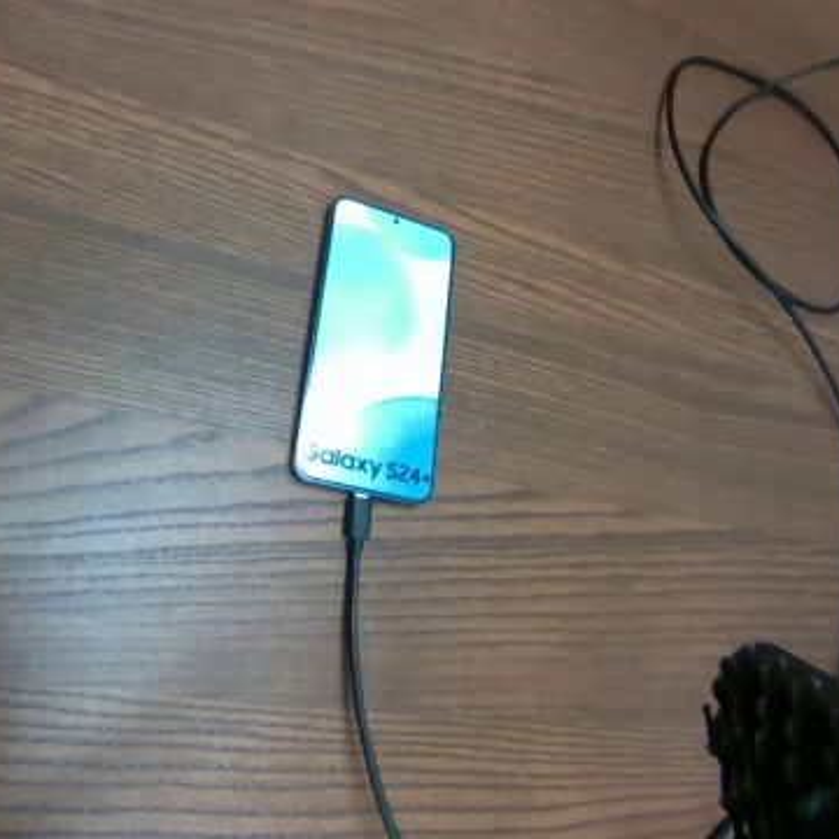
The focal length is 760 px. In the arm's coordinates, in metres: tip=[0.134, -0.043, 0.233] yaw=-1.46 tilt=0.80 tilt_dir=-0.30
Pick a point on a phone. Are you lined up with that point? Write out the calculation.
Phone: at (371, 383)
Going straight down, the gripper lands at: (78, 639)
Offset right in the image ~ 0.133 m
Offset up in the image ~ 0.126 m
Image right, in the arm's axes = (cos(yaw), sin(yaw)) = (cos(-1.46), sin(-1.46)) = (0.111, -0.994)
Image up, in the arm's axes = (-sin(yaw), cos(yaw)) = (0.994, 0.111)
Move = offset right * image right + offset up * image up = 0.133 * (0.111, -0.994) + 0.126 * (0.994, 0.111) = (0.140, -0.118) m
New position = tip + move = (0.134, -0.043) + (0.140, -0.118) = (0.274, -0.161) m
Length of the move = sqrt(0.140**2 + (-0.118)**2) = 0.183 m
Lined up (within 0.02 m)? 0.183 >= 0.02, so no
